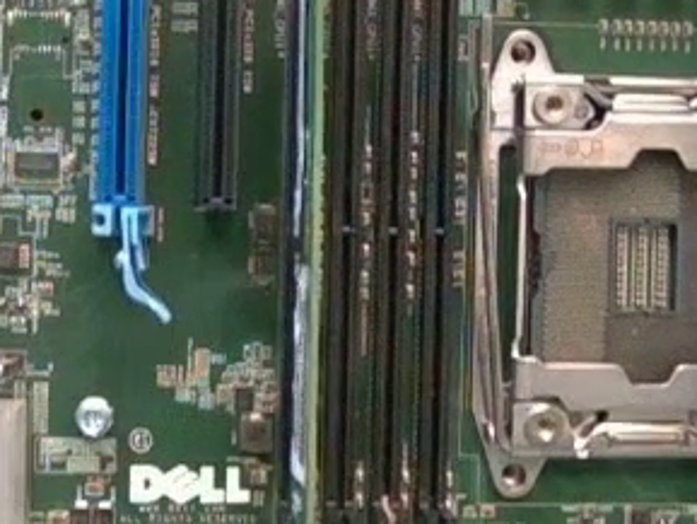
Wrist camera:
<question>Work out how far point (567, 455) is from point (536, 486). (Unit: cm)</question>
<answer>1.1 centimetres.</answer>
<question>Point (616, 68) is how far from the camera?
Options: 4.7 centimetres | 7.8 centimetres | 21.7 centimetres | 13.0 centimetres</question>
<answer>21.7 centimetres</answer>
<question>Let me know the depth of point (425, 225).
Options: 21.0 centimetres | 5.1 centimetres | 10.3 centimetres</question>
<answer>21.0 centimetres</answer>
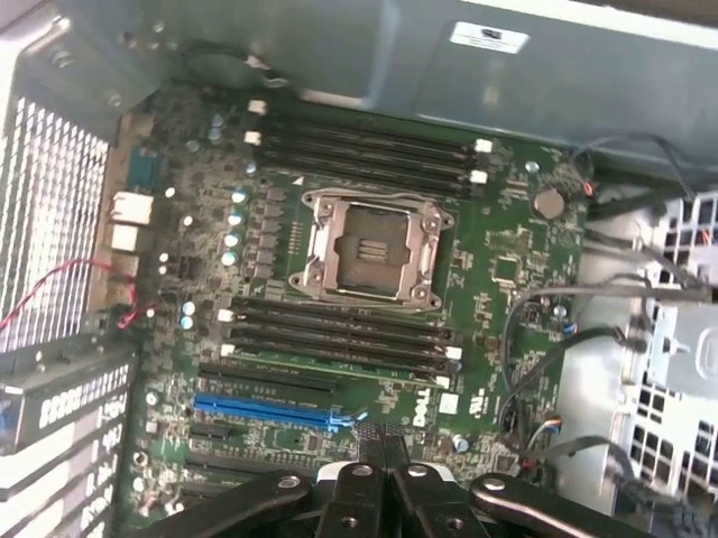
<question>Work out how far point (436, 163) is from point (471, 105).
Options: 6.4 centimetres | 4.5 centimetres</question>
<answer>4.5 centimetres</answer>
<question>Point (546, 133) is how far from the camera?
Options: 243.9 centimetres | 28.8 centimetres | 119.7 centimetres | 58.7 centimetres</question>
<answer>28.8 centimetres</answer>
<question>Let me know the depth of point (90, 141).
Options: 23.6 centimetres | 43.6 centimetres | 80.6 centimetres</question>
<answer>23.6 centimetres</answer>
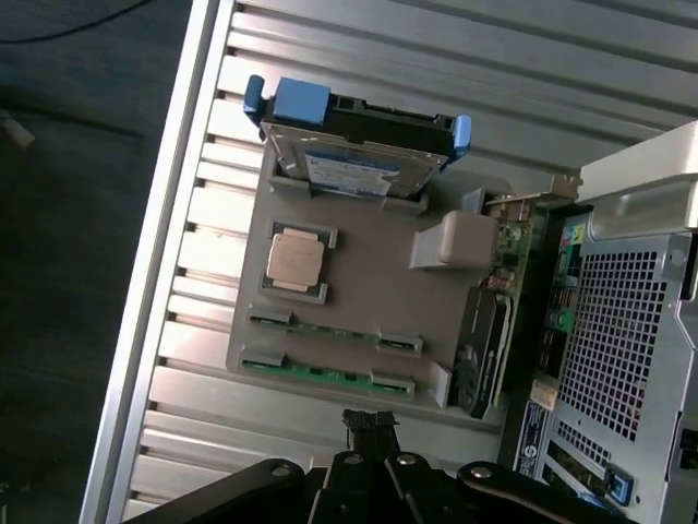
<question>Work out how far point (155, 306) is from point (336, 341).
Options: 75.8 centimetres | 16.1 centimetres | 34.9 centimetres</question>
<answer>16.1 centimetres</answer>
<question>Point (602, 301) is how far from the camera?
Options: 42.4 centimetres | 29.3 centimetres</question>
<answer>29.3 centimetres</answer>
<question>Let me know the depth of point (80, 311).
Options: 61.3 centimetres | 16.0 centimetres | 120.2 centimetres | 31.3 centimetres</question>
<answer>120.2 centimetres</answer>
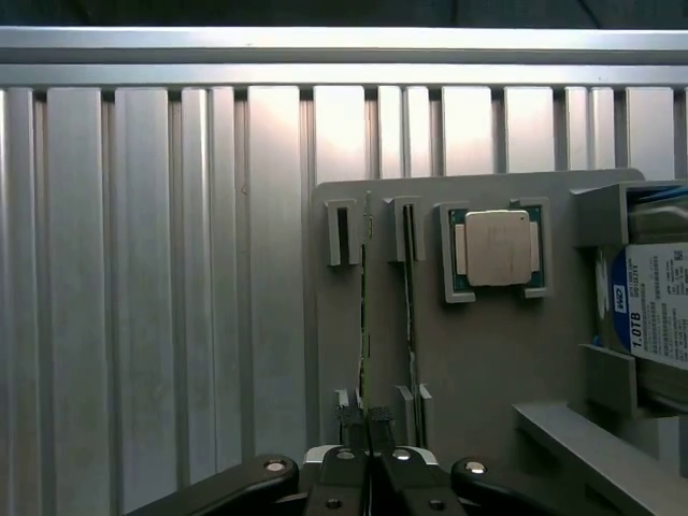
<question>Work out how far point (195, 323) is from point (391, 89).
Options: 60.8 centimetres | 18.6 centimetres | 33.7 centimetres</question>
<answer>18.6 centimetres</answer>
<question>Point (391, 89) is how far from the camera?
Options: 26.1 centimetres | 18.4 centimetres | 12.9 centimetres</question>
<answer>26.1 centimetres</answer>
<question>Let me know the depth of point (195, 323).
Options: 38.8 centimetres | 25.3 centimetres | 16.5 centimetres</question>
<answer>25.3 centimetres</answer>
